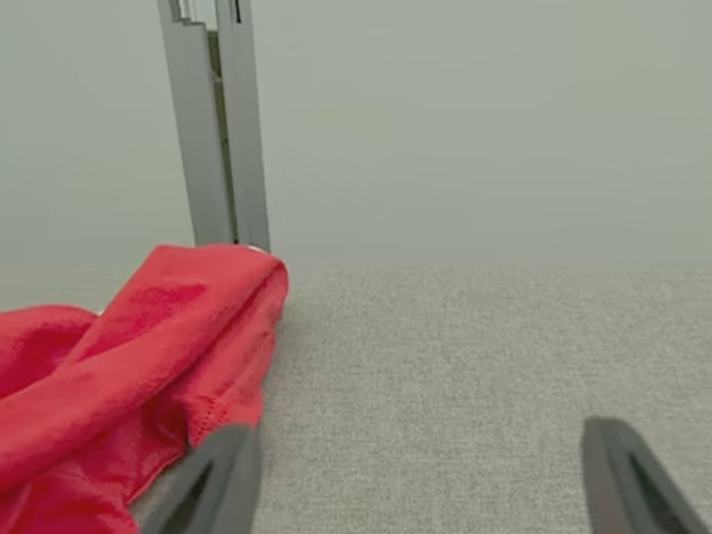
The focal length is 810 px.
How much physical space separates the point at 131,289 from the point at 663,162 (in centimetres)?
60.0

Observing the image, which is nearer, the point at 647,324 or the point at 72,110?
the point at 647,324

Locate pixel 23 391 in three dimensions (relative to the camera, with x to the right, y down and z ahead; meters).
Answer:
(-0.113, 0.043, 0.276)

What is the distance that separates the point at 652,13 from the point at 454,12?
17.2 cm

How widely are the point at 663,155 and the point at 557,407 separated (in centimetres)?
51.1

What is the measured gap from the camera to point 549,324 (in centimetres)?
41.0

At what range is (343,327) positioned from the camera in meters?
0.405

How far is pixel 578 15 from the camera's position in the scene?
2.403 ft

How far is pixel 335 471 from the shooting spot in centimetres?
29.5

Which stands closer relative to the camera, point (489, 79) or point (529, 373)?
point (529, 373)

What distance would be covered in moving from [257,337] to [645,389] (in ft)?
0.561

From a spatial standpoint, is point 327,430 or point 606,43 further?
point 606,43

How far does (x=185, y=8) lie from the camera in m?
0.750

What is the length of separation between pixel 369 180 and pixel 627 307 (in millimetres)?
406

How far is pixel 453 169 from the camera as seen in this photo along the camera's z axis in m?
0.789

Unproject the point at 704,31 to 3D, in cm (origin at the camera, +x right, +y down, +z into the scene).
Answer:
(30.7, -20.5, 73.1)

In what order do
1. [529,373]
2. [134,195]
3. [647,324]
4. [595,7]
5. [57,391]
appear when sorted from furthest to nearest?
[134,195], [595,7], [647,324], [529,373], [57,391]

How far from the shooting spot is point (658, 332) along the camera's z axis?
0.400 metres

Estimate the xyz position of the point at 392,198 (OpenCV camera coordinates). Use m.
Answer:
(0.036, -0.064, 0.804)

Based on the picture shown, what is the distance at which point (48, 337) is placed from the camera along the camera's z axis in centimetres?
31.6

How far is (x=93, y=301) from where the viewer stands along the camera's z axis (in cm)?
43.3

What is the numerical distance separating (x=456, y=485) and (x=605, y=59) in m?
0.560

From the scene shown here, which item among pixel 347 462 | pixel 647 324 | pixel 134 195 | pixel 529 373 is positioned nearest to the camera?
pixel 347 462
